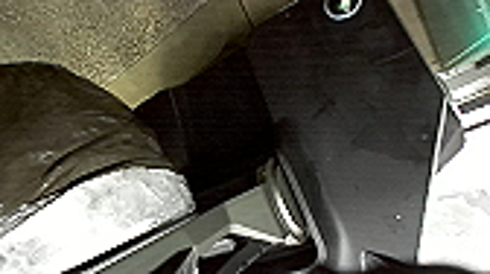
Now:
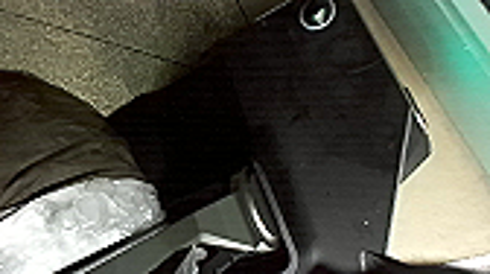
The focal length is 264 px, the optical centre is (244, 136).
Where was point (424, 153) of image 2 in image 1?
[459, 142]
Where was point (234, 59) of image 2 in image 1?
[257, 52]
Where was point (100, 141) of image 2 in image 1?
[130, 132]
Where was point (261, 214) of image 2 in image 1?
[287, 205]
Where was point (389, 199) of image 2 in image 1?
[422, 192]
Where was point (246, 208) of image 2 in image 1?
[272, 199]
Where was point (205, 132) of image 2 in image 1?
[228, 126]
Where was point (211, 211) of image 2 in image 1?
[239, 202]
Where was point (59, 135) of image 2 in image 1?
[92, 126]
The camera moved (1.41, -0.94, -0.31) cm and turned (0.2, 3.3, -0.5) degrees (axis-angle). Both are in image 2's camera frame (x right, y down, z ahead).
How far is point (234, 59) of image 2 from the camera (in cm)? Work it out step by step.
Match in image 1: (257, 52)
Lens distortion: small
Without the rotation = (257, 52) rotated by (-0.2, -3.3, 0.5) degrees = (243, 53)
Shift in x = 243 − 234 = 9 px, too small to triangulate
Depth ≈ 46.2 cm
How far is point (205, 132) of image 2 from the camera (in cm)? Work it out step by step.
Match in image 1: (228, 126)
Lens distortion: small
Without the rotation = (228, 126) rotated by (-0.2, -3.3, 0.5) degrees = (213, 127)
Shift in x = 213 − 205 = 8 px, too small to triangulate
Depth ≈ 48.8 cm
